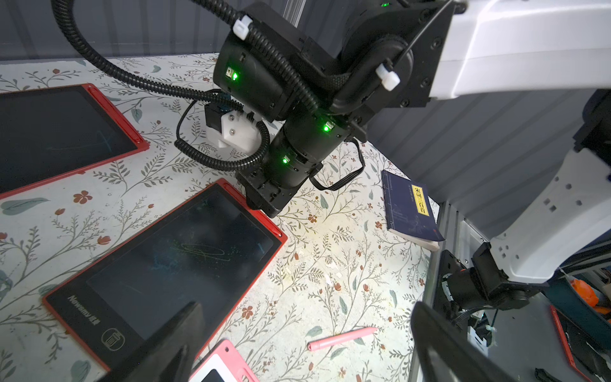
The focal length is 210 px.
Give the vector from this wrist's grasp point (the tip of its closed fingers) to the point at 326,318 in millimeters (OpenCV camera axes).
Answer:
(30, 120, 209)

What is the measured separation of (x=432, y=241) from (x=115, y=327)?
0.550 meters

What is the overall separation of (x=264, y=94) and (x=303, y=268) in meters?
0.247

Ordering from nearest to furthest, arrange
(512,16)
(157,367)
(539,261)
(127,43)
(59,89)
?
(157,367)
(512,16)
(539,261)
(59,89)
(127,43)

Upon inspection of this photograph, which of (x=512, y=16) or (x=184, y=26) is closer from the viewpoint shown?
(x=512, y=16)

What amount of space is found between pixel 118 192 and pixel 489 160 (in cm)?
78.4

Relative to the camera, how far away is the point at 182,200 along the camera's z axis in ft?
1.005

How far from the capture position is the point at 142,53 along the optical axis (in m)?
0.454

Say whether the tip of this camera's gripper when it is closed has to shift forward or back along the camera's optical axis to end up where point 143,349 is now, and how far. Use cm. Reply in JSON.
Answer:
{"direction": "back", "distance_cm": 2.8}

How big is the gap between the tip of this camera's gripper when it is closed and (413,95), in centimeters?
14.3

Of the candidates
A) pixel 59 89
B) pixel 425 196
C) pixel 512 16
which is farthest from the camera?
pixel 425 196

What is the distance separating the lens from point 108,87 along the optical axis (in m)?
0.354

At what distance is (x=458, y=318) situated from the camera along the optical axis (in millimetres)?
385

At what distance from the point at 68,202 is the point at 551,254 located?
59.0 cm

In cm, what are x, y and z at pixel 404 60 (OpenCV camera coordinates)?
(5.8, -7.1, 12.5)

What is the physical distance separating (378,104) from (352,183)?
367mm

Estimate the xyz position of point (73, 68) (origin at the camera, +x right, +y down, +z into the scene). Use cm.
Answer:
(-37.3, -18.3, 34.3)

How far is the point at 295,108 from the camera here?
189 millimetres

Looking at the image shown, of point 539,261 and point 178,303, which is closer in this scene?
point 178,303

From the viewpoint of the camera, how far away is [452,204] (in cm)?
66.2

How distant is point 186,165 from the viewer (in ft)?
1.115

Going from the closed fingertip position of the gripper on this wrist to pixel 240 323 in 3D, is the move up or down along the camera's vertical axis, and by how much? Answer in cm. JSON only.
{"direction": "down", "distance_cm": 9.9}

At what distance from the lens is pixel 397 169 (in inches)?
25.27

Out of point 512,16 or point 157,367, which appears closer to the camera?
point 157,367

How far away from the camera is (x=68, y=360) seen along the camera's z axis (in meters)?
0.186

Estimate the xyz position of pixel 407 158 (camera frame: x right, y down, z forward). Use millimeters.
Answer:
(323, -94, 681)

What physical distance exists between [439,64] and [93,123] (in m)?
0.424
